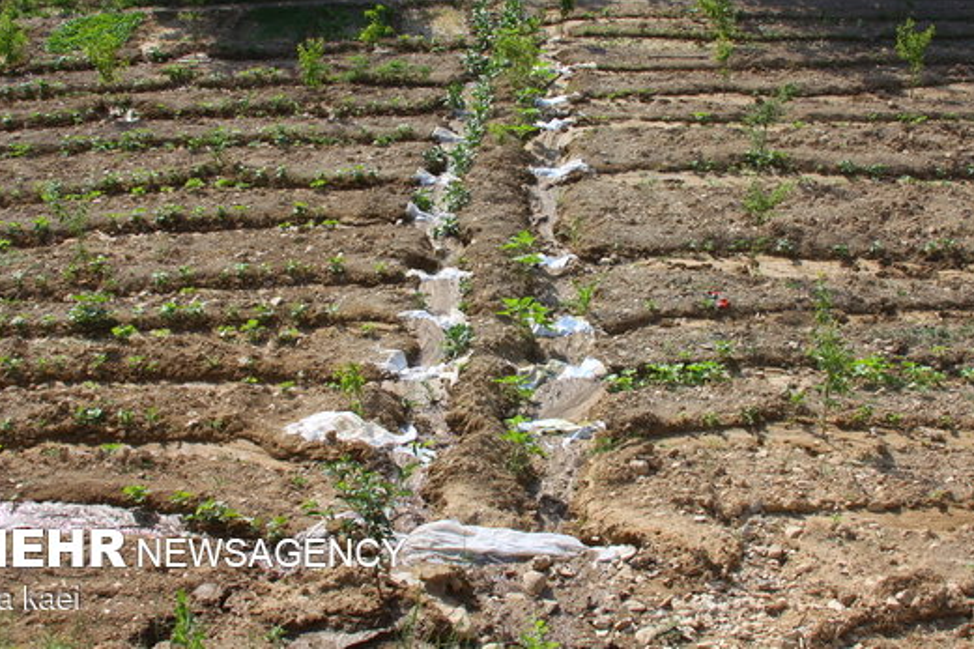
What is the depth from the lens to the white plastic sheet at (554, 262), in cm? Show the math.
Edges: (537, 263), (573, 263)
Real size across the line of sight ≈ 29.1 cm
Apparent size = 573 − 537 = 36 px
Focal length ≈ 1090 px
Distance = focal length × real size ÷ apparent size = 1090 × 29.1 ÷ 36 = 881.1 cm
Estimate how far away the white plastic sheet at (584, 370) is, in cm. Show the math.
Edges: (559, 370), (607, 369)
Real size across the line of sight ≈ 32.4 cm
Apparent size = √((607 − 559)² + (370 − 369)²) = 48 px
Distance = focal length × real size ÷ apparent size = 1090 × 32.4 ÷ 48 = 735.8 cm
